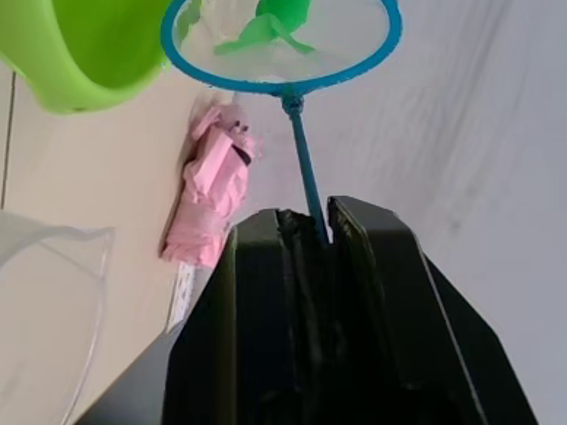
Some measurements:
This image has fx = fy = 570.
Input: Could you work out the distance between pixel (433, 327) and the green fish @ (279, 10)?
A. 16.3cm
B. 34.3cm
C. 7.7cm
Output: A
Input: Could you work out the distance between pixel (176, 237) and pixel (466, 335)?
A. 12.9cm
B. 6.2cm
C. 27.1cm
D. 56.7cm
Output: D
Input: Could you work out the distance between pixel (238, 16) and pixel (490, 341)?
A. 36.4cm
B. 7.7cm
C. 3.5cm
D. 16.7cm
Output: D
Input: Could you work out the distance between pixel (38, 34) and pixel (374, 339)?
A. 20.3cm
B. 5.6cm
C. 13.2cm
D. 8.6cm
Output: C
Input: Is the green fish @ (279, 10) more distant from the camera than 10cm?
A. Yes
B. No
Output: A
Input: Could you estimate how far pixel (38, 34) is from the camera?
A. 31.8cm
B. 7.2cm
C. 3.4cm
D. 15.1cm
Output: D
